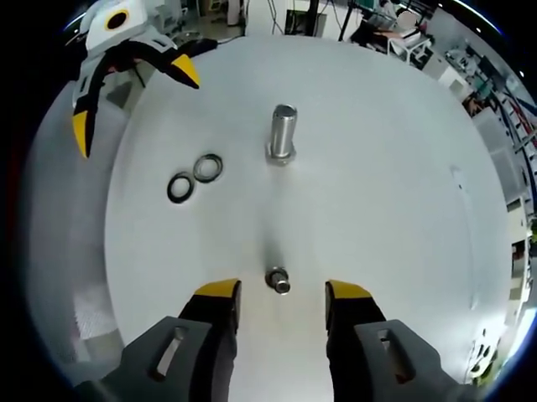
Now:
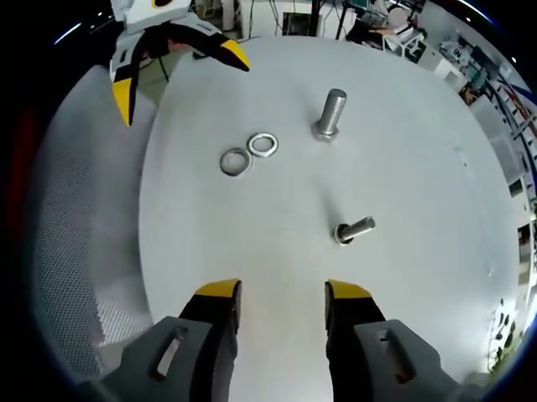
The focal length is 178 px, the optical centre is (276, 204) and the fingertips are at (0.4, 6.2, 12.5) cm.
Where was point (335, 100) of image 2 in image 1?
[281, 120]
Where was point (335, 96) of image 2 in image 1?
[280, 116]
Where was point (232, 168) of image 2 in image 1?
[178, 194]
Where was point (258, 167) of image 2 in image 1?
[202, 193]
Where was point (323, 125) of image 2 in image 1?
[274, 147]
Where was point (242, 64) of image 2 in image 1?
[191, 81]
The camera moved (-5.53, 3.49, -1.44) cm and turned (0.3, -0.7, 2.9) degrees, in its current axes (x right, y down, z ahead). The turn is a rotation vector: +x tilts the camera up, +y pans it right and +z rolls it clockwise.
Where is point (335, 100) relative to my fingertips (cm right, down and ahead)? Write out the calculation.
Match in image 1: (281, 120)
Lens distortion: too large to triangulate
Depth ≈ 14.4 cm
Right of the camera ≈ 5.7 cm
Down from the camera ≈ -10.1 cm
Offset = (right, down, depth) - fingertips = (5.7, -10.1, 14.4) - (0.4, 6.2, 12.5) = (5.3, -16.3, 1.9) cm
Between the fingers? no
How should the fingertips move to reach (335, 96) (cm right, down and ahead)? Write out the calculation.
Match in image 1: (280, 116)
Lens distortion: too large to triangulate
Depth ≈ 14.1 cm
Right of the camera ≈ 5.7 cm
Down from the camera ≈ -10.3 cm
Offset = (right, down, depth) - fingertips = (5.7, -10.3, 14.1) - (0.4, 6.2, 12.5) = (5.3, -16.5, 1.6) cm
Between the fingers? no
